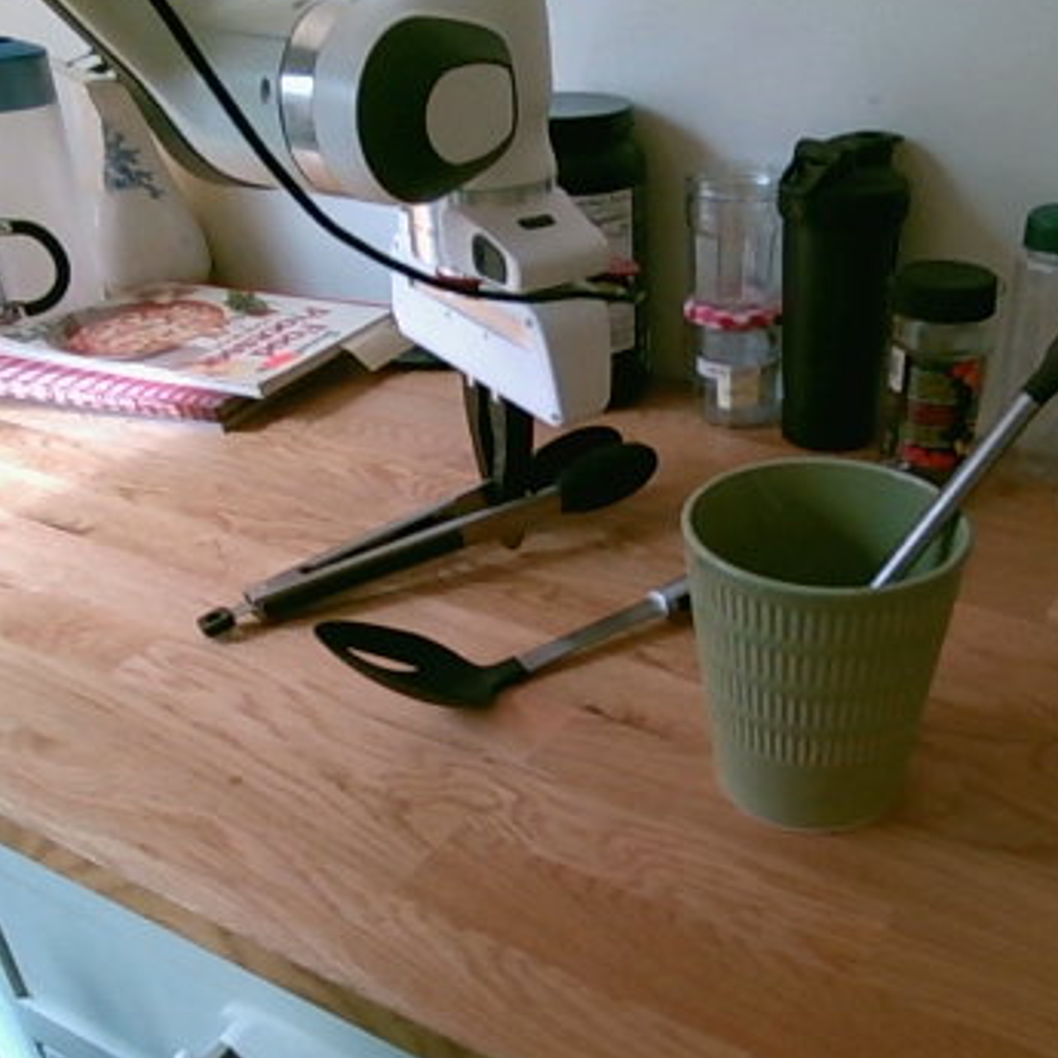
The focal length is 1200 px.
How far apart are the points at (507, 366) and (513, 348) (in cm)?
1.6
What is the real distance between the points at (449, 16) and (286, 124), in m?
0.093
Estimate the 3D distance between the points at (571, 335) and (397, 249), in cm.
17.9
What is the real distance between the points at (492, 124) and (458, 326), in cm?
16.2
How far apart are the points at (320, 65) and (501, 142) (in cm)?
9.6
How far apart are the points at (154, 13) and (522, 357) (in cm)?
24.1
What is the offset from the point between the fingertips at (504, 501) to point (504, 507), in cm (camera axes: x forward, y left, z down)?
-1.4, -0.2, 0.5
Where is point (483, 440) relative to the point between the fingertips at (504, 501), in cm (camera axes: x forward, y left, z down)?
-2.8, 1.0, -3.8
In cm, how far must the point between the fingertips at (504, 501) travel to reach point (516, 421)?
7.2
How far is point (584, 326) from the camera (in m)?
0.666
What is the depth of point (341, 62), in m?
0.544
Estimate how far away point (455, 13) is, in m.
0.580
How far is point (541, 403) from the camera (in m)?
0.686
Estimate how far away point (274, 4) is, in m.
0.571
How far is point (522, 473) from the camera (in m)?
0.785
